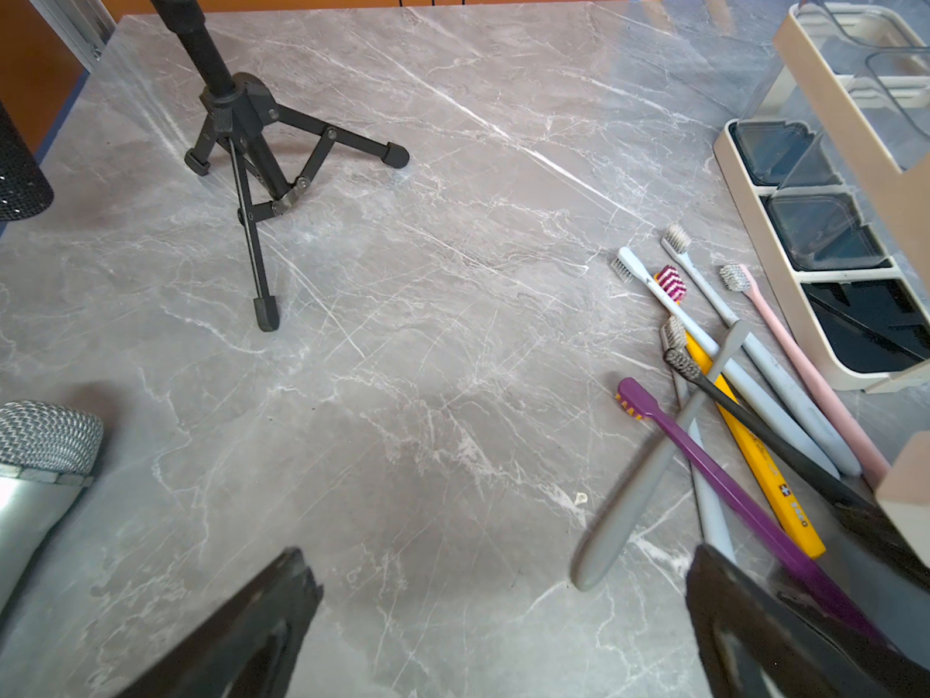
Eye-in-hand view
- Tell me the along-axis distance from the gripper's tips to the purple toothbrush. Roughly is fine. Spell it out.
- five inches
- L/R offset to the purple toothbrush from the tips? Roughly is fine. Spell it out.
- right: three inches
